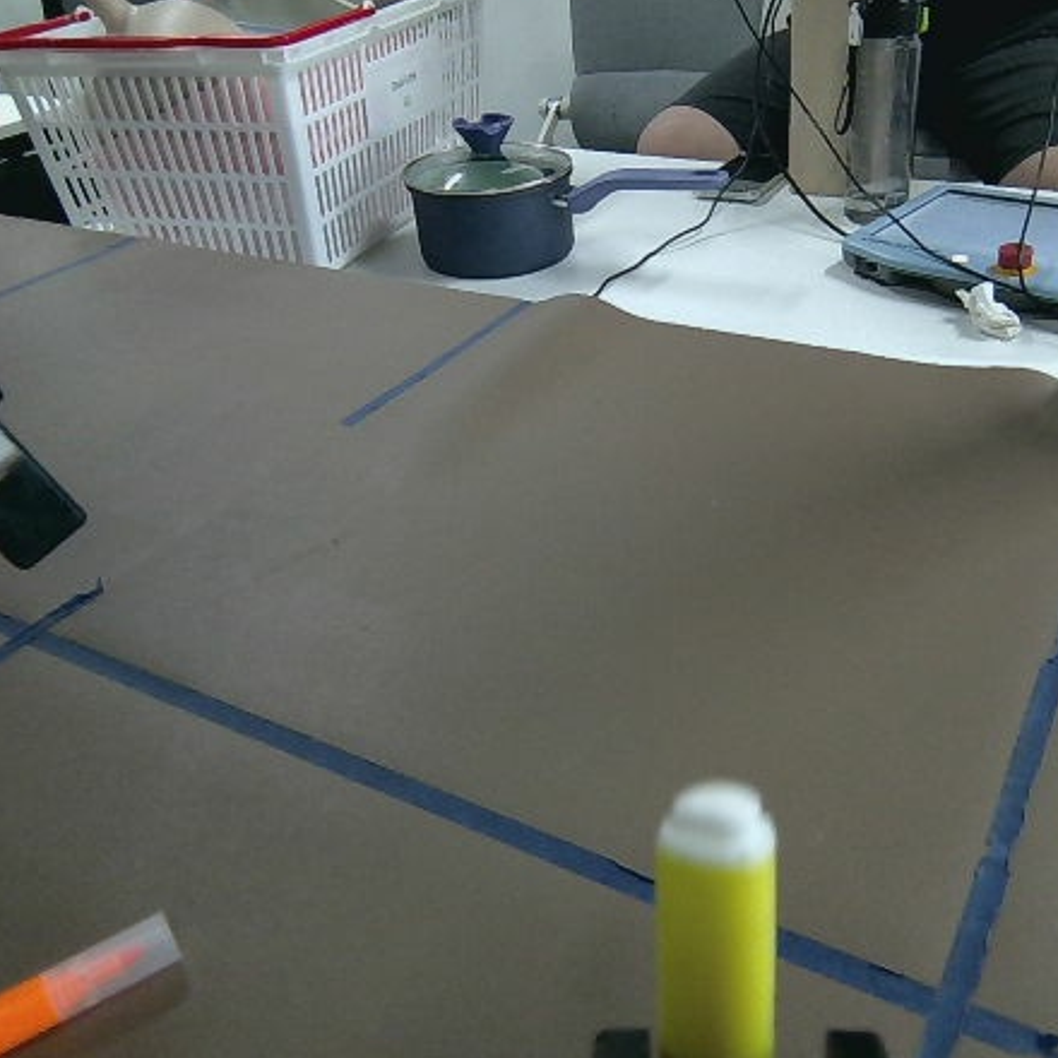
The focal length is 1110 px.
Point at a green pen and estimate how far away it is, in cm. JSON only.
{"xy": [717, 958], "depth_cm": 13.5}
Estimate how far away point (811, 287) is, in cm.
104.5
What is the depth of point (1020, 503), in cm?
53.4
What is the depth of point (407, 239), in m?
1.191
